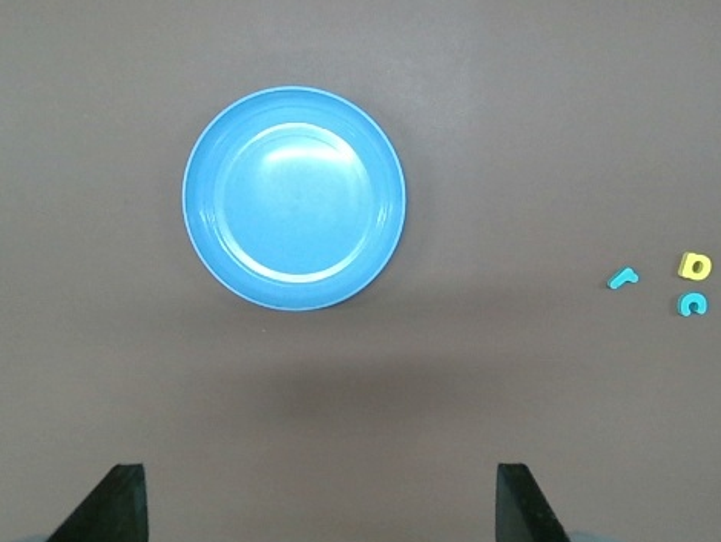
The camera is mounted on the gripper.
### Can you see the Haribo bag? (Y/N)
N

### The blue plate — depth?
54.3 centimeters

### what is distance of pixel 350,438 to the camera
58.3 centimeters

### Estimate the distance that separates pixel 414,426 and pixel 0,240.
43.1 centimeters

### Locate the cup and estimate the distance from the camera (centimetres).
This photo doesn't show any cup.

